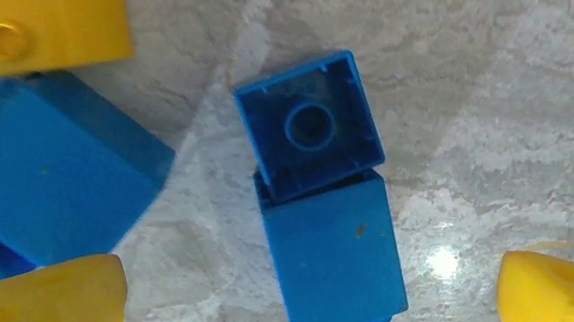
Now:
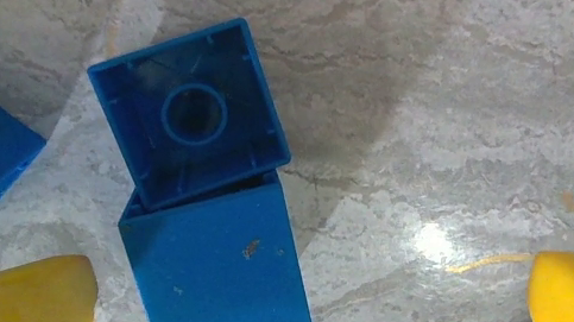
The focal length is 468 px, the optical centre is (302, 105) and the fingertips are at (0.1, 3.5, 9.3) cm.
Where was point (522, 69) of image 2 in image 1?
[555, 84]
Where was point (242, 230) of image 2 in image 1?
[354, 216]
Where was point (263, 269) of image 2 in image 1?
[369, 247]
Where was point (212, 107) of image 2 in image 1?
[323, 121]
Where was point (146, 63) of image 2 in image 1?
[275, 87]
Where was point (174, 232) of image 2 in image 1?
[300, 218]
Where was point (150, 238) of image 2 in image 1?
[282, 224]
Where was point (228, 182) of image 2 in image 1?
[338, 179]
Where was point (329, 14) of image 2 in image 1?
[400, 44]
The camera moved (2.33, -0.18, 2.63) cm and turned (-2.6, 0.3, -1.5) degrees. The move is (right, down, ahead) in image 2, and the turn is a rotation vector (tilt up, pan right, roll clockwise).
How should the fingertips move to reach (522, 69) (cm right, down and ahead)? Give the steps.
In image 1: (555, 84)
Lens distortion: small
Corrected for the turn = (555, 84) rotated by (2.6, -0.3, 1.5) degrees = (553, 69)
Parallax in x = 553 - 522 = 31 px
Pixels from centre = 553 - 302 = 251 px
Depth = (focal length * move right - pixels from centre * move ahead) / parallax = (468 * 2.33 - 251 * 2.63) / 31 = (1090.44 - 660.13) / 31 = 430.31 / 31 = 13.9 cm
Right of the camera = (x - centre x) * depth / focal length = (522 - 302) * 13.9 / 468 = 6.5 cm
Down from the camera = (y - centre y) * depth / focal length = (69 - 105) * 13.9 / 468 = -1.1 cm
Offset = (right, down, depth) - fingertips = (6.5, -1.1, 13.9) - (0.1, 3.5, 9.3) = (6.4, -4.6, 4.6) cm
Between the fingers? no
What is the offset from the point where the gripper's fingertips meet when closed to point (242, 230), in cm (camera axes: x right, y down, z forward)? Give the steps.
In image 1: (354, 216)
Lens distortion: small
Corrected for the turn = (354, 216) rotated by (2.6, -0.3, 1.5) degrees = (348, 195)
Parallax in x = 348 - 242 = 106 px
Pixels from centre = 348 - 302 = 46 px
Depth = (focal length * move right - pixels from centre * move ahead) / parallax = (468 * 2.33 - 46 * 2.63) / 106 = (1090.44 - 120.98) / 106 = 969.46 / 106 = 9.1 cm
Right of the camera = (x - centre x) * depth / focal length = (242 - 302) * 9.1 / 468 = -1.2 cm
Down from the camera = (y - centre y) * depth / focal length = (230 - 105) * 9.1 / 468 = 2.4 cm
Offset = (right, down, depth) - fingertips = (-1.2, 2.4, 9.1) - (0.1, 3.5, 9.3) = (-1.3, -1.1, -0.2) cm
Between the fingers? maybe
